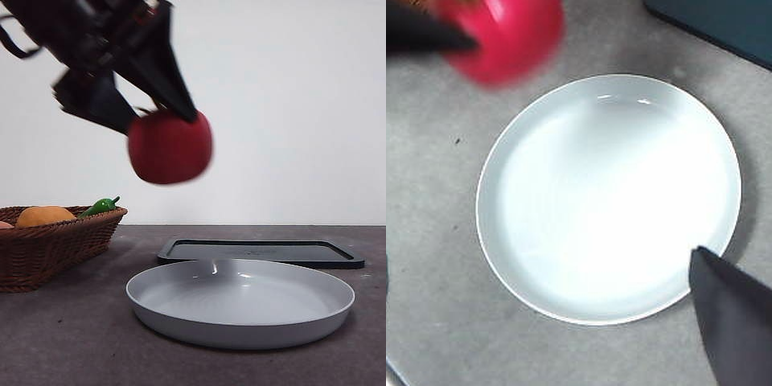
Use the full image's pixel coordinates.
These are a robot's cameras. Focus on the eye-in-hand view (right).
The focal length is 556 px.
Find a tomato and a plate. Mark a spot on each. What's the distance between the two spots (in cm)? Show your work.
Tomato: pixel (505, 10), depth ~ 26.4 cm
Plate: pixel (609, 196), depth ~ 39.5 cm
Gap across the image ~ 12.2 cm
Depth gap = 39.5 - 26.4 = 13.1 cm
Straight-line distance = sqrt(gap across the image**2 + depth gap**2) = sqrt(12.2**2 + 13.1**2) = 17.9 cm
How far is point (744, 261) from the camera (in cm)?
34.8
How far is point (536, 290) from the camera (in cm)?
37.3
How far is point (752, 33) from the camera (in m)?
0.419
